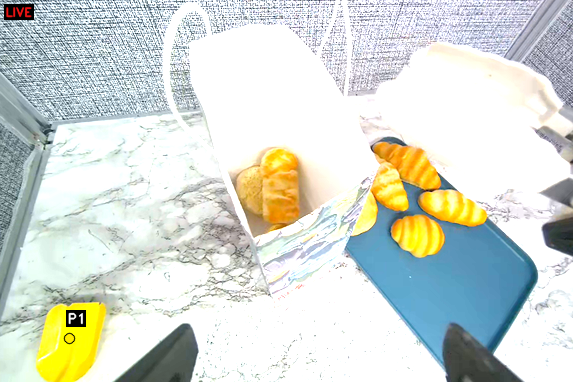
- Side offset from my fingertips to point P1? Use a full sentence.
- To line the gripper up with point P1, it needs to move 324 millimetres to the left.
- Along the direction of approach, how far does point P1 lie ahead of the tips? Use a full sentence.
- The gripper's remaining advance to be level with point P1 is 159 millimetres.
